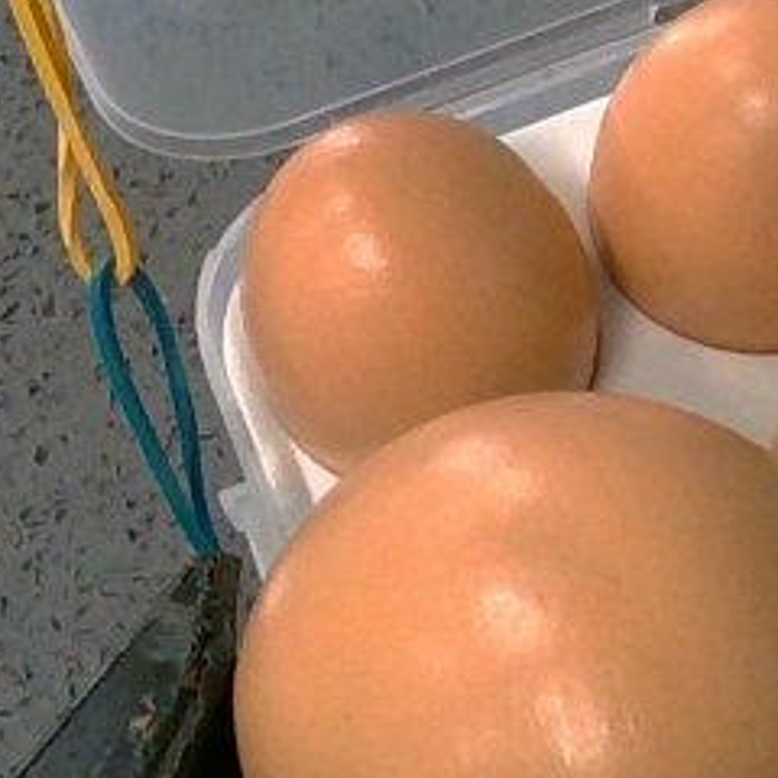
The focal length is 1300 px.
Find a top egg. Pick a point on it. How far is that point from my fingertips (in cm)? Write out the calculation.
Where the fingertips would meet: pixel (495, 591), depth ≈ 10.0 cm
Top egg: pixel (416, 277), depth ≈ 13.5 cm
Forward = object depth - fingertip depth = 13.5 - 10.0 = 3.5 cm
Right of the fingertips ≈ -0.6 cm
Down from the fingertips ≈ -2.5 cm
Straight-line distance = sqrt(forward^2 + right^2 + down^2) = sqrt(3.5^2 + (-0.6)^2 + (-2.5)^2) = 4.3 cm
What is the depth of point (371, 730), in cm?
7.3
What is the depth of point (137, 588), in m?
0.182
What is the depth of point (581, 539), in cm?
7.4
